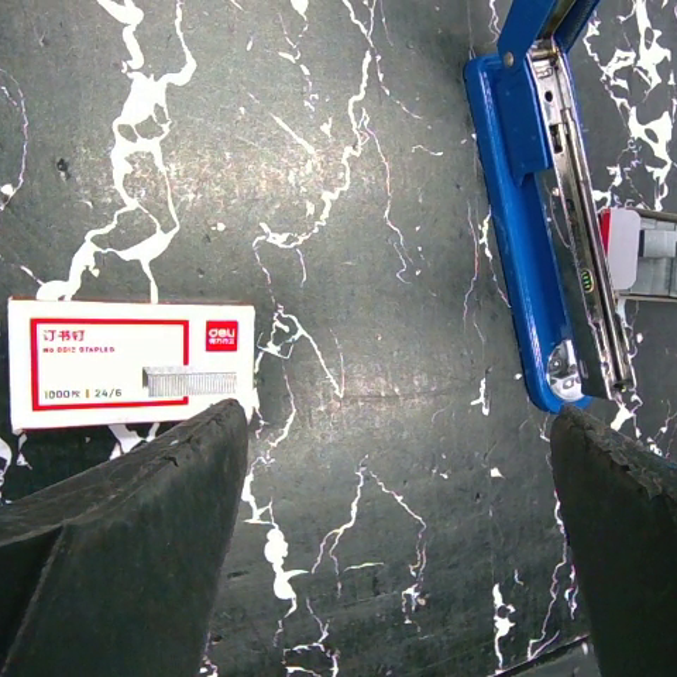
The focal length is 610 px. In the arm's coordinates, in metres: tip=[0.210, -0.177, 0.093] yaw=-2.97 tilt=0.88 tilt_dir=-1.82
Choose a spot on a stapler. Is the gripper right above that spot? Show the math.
Stapler: at (573, 339)
Where the gripper would land: (300, 373)
Gap right in the picture ~ 0.104 m
Gap up in the picture ~ 0.010 m
Picture right, in the arm's axes = (cos(yaw), sin(yaw)) = (cos(-2.97), sin(-2.97)) = (-0.985, -0.171)
Picture up, in the arm's axes = (-sin(yaw), cos(yaw)) = (0.171, -0.985)
Move = gap right * picture right + gap up * picture up = 0.104 * (-0.985, -0.171) + 0.010 * (0.171, -0.985) = (-0.101, -0.028) m
Goal = tip + move = (0.210, -0.177) + (-0.101, -0.028) = (0.109, -0.205) m
Length of the move = sqrt((-0.101)**2 + (-0.028)**2) = 0.105 m
Lined up (within 0.02 m)? 0.105 >= 0.02, so no
